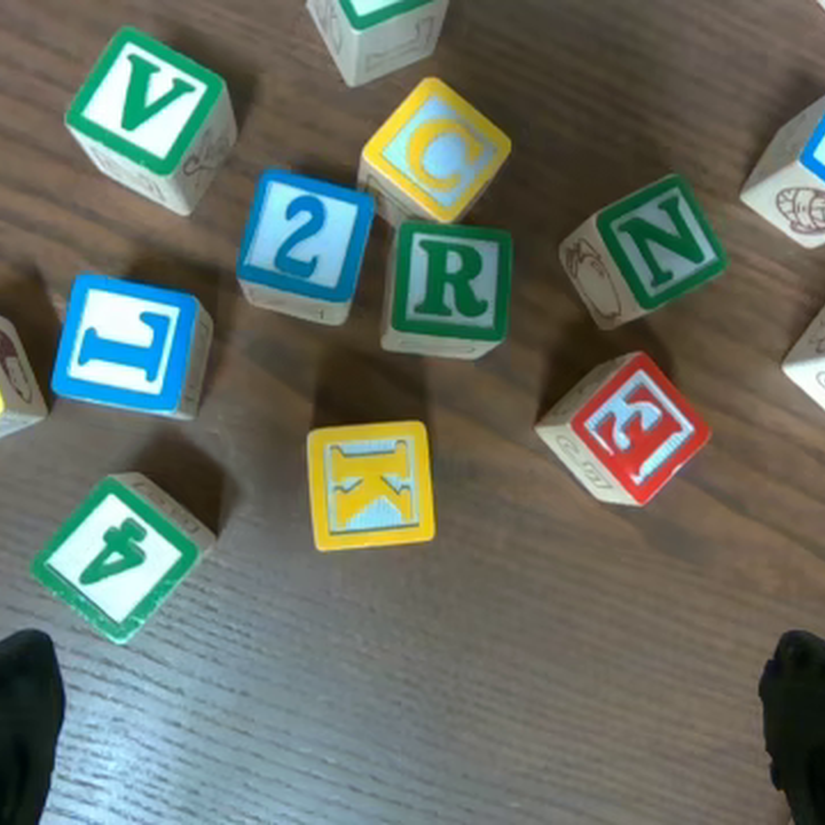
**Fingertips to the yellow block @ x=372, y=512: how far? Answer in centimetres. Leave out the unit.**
9.0

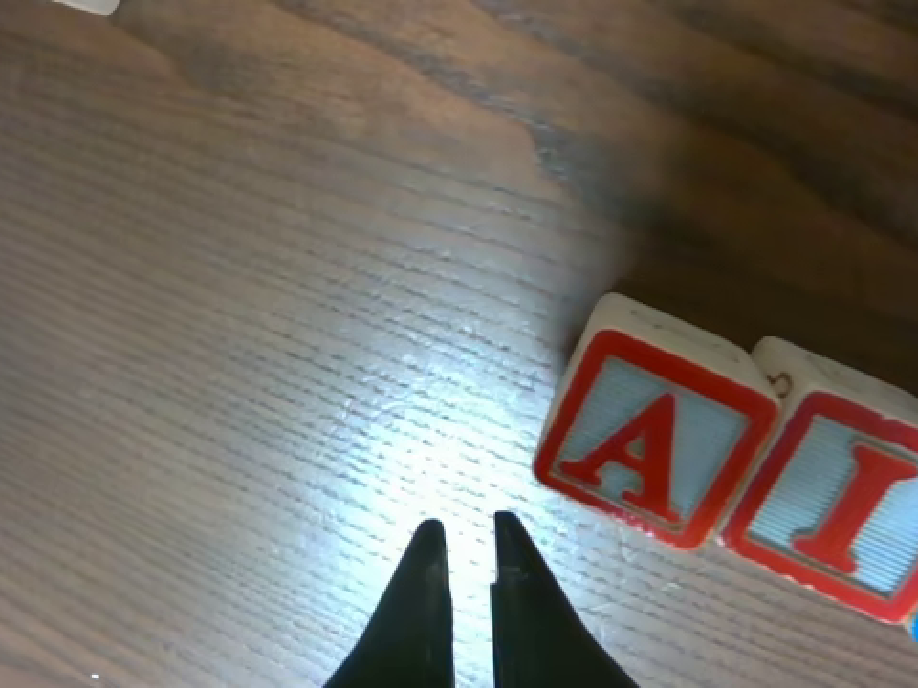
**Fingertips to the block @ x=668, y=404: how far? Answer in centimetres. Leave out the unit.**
4.1

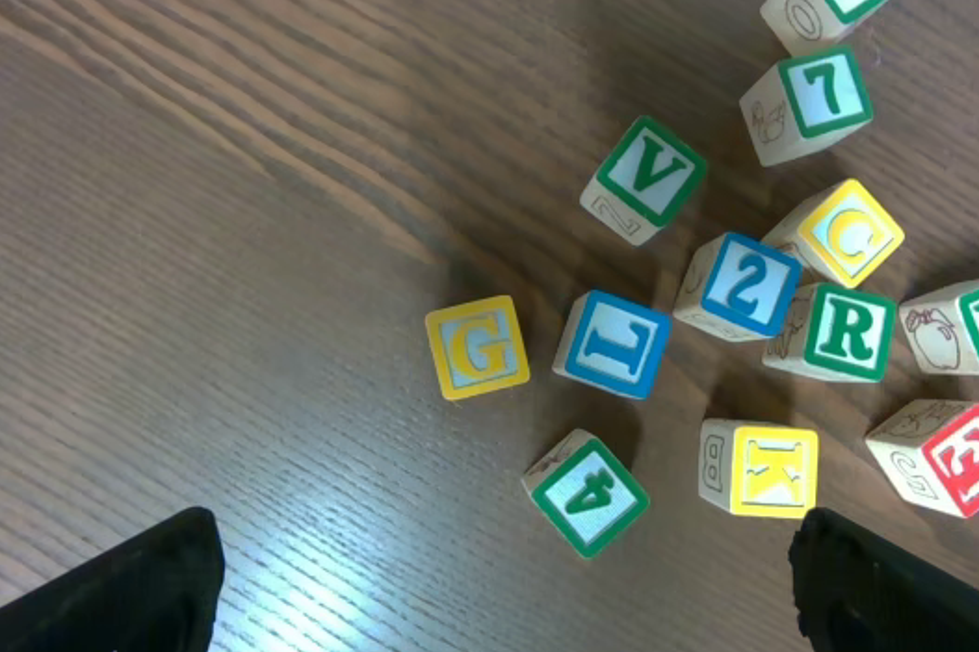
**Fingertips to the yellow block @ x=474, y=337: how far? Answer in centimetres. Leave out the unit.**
11.1

